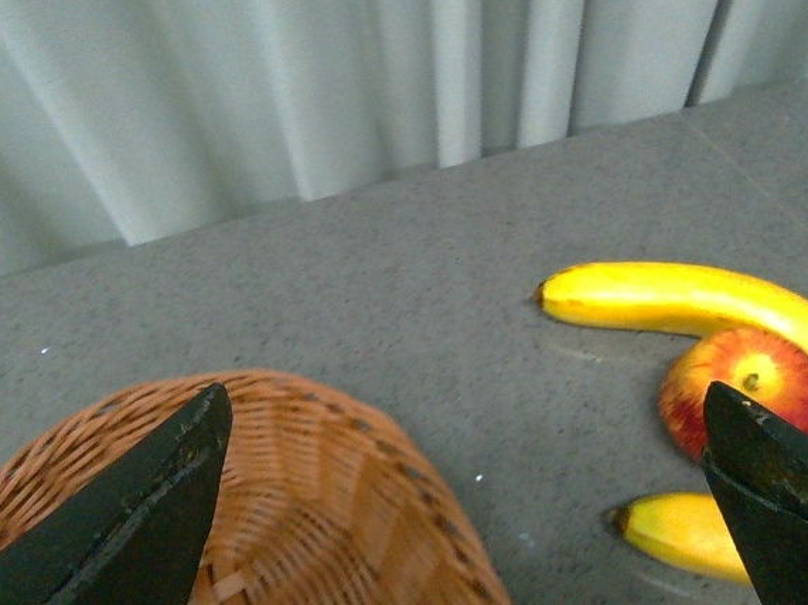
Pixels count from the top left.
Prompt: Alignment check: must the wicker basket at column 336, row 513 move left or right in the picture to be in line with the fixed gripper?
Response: right

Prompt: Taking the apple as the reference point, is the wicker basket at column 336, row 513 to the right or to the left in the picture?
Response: left

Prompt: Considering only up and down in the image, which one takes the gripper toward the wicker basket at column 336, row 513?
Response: down

